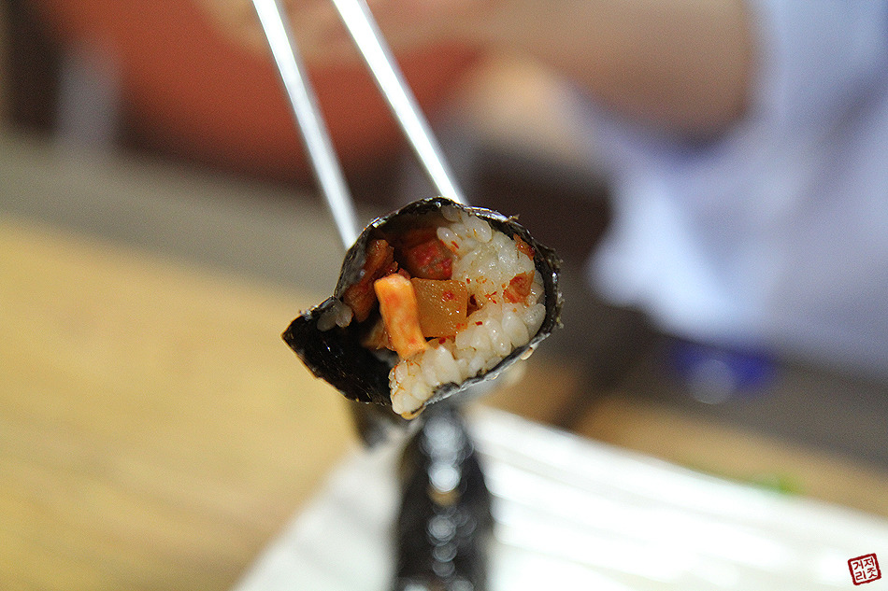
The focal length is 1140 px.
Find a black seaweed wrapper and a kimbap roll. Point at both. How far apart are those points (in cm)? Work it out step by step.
Black seaweed wrapper: pixel (364, 362), depth ≈ 16.9 cm
Kimbap roll: pixel (431, 305), depth ≈ 16.7 cm
Difference across the image ≈ 1.3 cm
Depth difference = 16.9 − 16.7 = 0.2 cm
Distance = √(difference across the image² + depth difference²) = √(1.3² + 0.2²) = 1.3 cm
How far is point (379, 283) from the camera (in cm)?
16.1
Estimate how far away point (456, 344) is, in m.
0.17
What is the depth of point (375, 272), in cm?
16.3
